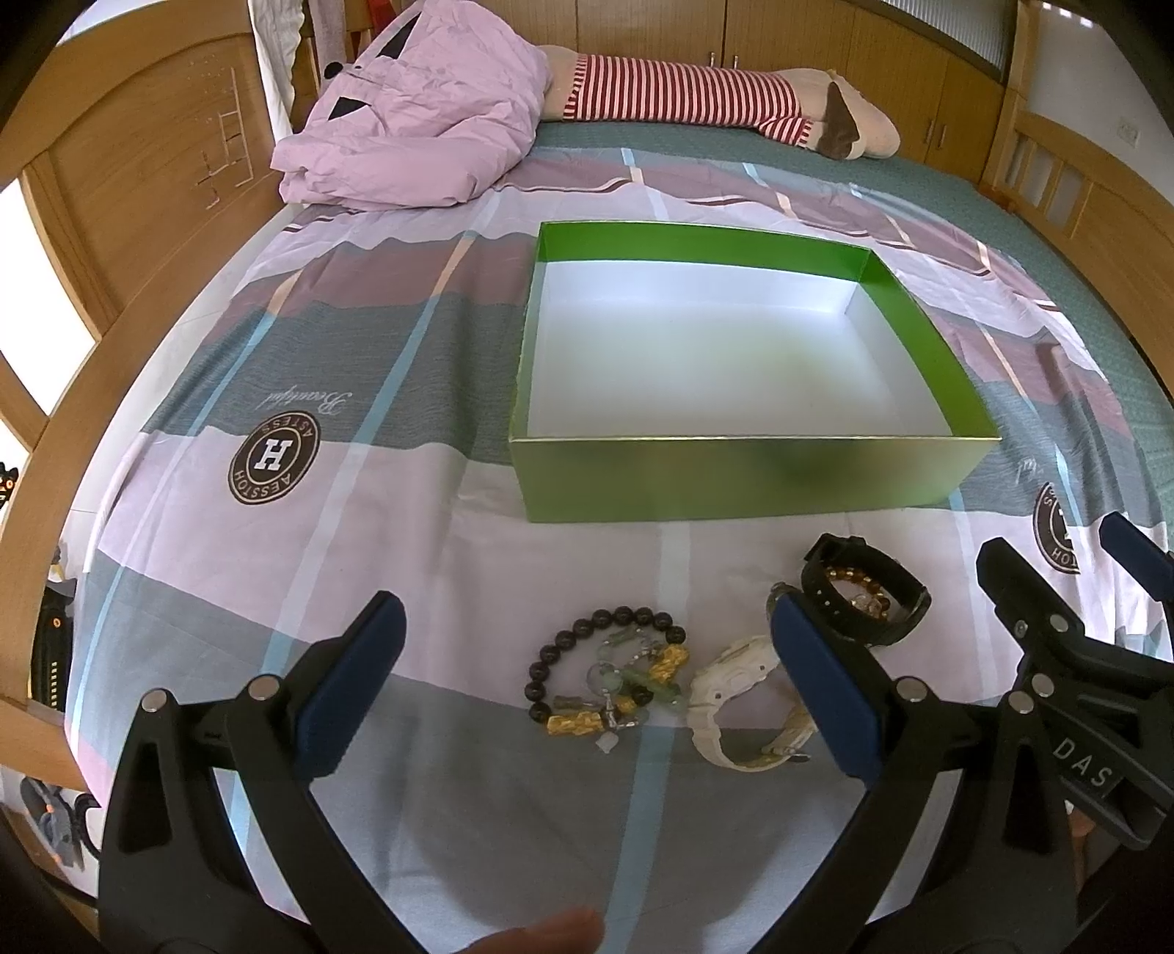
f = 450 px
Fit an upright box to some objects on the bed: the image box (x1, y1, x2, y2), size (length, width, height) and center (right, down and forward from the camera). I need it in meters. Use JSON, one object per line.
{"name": "green open box", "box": [509, 222, 999, 522], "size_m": [0.289, 0.214, 0.071], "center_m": [0.106, -0.082, 0.262]}

